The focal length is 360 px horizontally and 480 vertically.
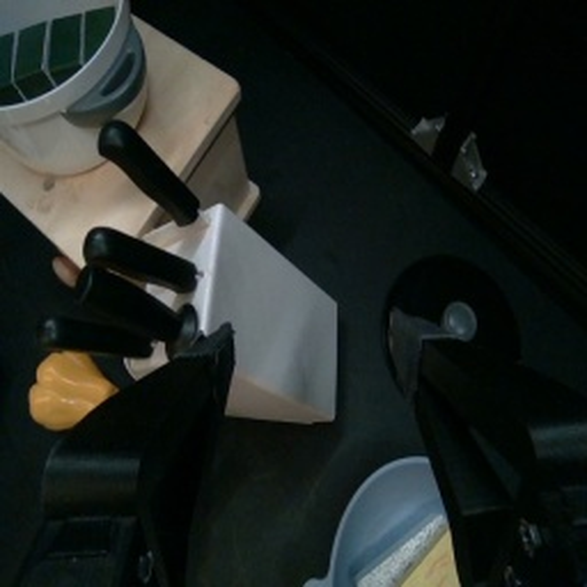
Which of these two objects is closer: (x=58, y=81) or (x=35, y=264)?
(x=58, y=81)

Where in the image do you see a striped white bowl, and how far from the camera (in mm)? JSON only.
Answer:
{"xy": [65, 58], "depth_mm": 238}

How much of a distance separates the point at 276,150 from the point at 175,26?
231mm

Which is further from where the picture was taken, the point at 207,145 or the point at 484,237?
the point at 484,237

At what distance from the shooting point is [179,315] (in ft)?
0.626

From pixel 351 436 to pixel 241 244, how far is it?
15.7 cm

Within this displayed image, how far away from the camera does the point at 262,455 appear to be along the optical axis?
299 mm

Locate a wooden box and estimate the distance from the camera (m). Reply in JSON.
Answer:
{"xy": [170, 115], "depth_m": 0.265}

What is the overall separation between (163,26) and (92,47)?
0.999ft

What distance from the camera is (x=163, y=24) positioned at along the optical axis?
0.493 m

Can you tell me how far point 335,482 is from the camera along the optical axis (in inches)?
11.32

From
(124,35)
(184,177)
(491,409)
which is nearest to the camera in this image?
(491,409)

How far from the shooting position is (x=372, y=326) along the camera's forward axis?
324mm

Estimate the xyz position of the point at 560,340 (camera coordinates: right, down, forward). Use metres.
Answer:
(0.230, 0.029, 0.306)

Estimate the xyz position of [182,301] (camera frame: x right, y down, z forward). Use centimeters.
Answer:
(-6.2, 0.3, 20.1)

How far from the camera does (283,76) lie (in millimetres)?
433

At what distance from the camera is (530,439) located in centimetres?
7.3

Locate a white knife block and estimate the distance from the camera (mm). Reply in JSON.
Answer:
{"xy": [271, 322], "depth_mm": 234}

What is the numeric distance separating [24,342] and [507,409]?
416 mm

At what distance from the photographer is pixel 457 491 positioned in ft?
0.344
